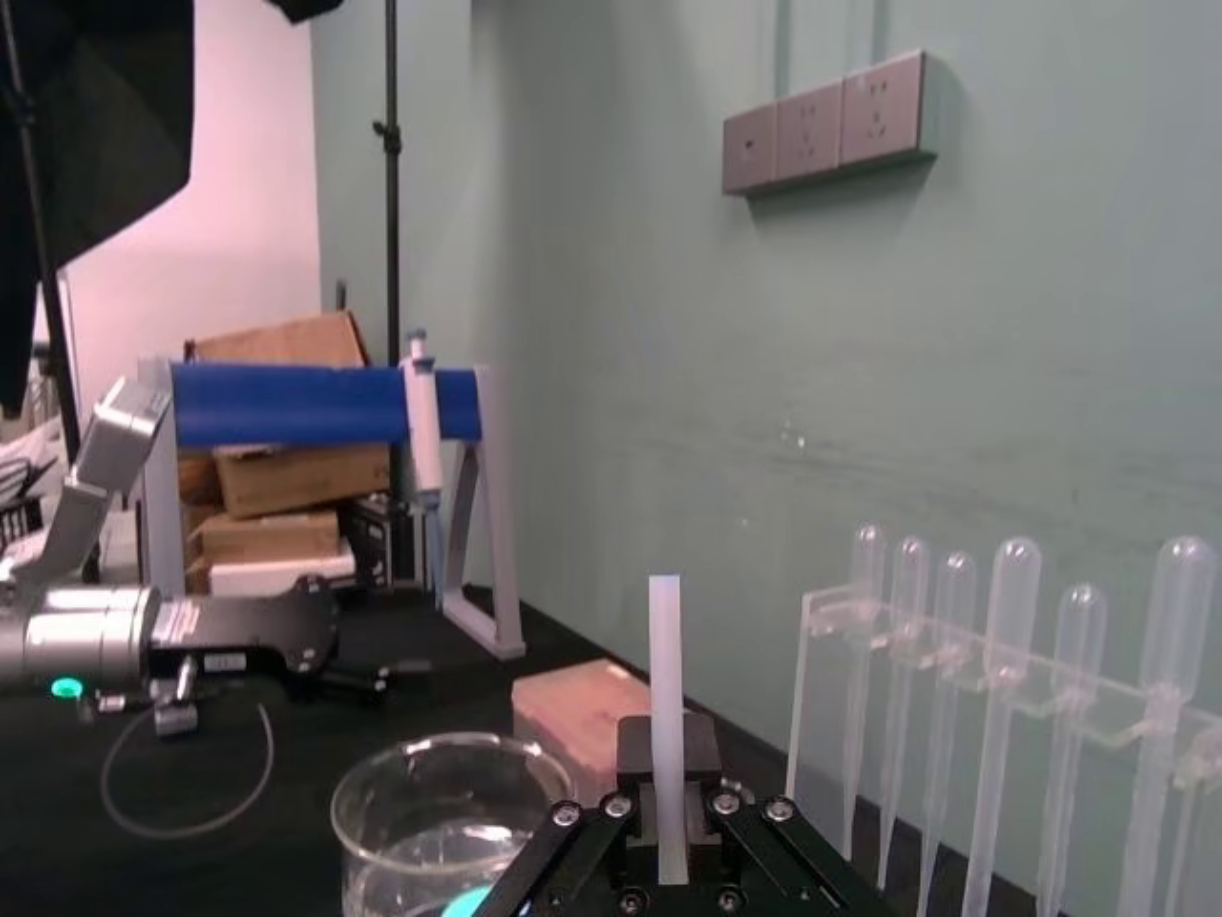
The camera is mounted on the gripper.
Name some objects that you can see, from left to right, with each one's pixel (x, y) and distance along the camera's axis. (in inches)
cardboard box: [222, 539]; 67.3 in
cardboard box: [254, 482]; 70.5 in
pipette: [421, 396]; 26.0 in
glass beaker: [422, 824]; 12.7 in
cardboard box: [575, 713]; 19.8 in
pipette: [869, 545]; 12.6 in
pipette: [909, 574]; 11.9 in
pipette: [955, 583]; 11.1 in
pipette: [1016, 566]; 10.1 in
pipette: [1081, 612]; 9.5 in
clear test tube rack: [1110, 715]; 9.6 in
pipette: [1186, 566]; 8.9 in

